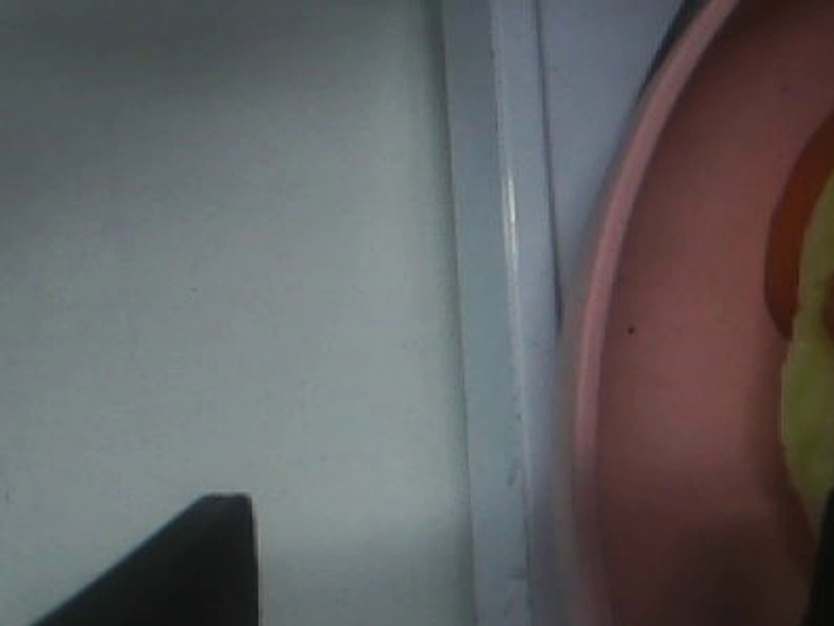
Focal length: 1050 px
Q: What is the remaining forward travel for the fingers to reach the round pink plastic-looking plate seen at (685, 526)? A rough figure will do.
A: 4 cm
